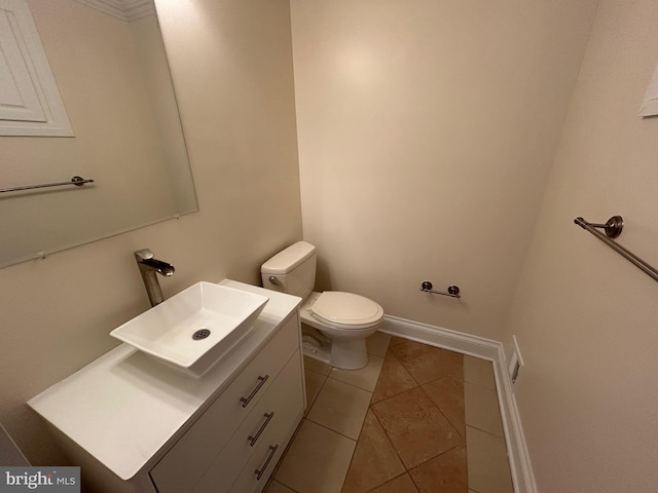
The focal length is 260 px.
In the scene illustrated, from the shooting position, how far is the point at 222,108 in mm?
1184

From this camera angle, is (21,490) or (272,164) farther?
(272,164)

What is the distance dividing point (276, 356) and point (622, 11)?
168 cm

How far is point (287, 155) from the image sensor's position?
1.66 m

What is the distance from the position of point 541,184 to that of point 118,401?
6.27ft

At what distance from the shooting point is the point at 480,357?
5.75 feet

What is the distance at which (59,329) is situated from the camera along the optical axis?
75 cm

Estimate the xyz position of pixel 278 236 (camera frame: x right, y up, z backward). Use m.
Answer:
(-0.34, 0.06, -1.71)

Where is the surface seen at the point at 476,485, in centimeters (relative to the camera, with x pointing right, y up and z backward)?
(64, -103, -110)

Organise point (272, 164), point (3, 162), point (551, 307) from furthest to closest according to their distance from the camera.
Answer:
point (272, 164)
point (551, 307)
point (3, 162)

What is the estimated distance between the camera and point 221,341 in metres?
0.75

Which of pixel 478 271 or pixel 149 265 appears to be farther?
pixel 478 271

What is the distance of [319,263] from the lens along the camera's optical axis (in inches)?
80.7

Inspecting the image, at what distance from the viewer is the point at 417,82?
1.35m

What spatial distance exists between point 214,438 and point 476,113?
5.72ft

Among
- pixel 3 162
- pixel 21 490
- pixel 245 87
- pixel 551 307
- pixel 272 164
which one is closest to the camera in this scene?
pixel 21 490

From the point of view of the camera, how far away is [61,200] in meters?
0.77

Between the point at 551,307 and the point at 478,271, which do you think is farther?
the point at 478,271

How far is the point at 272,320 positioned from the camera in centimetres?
101

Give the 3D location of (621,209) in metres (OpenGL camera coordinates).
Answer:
(0.80, 0.10, -0.70)

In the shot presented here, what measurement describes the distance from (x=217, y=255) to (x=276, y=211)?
1.67 ft

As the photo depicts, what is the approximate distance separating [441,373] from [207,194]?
1.73 m

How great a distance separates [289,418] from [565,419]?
105cm
